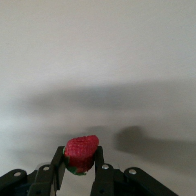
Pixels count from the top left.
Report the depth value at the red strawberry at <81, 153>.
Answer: 14.1 cm
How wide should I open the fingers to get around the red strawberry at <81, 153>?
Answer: 2.8 cm
